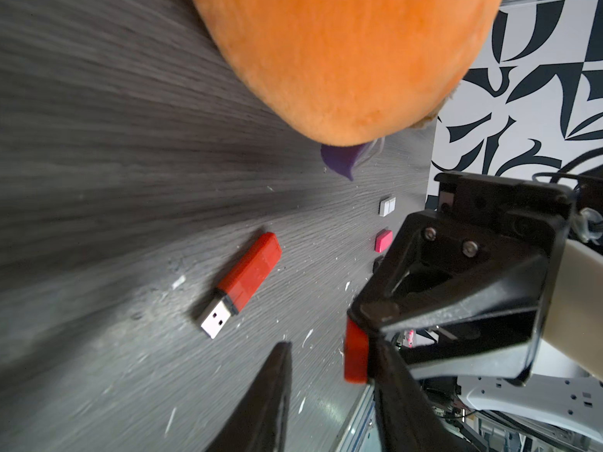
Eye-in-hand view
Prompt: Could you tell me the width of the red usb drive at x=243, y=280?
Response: 0.7 inches

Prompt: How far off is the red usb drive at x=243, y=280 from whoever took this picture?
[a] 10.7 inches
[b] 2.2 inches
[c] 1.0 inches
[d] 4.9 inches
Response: [d]

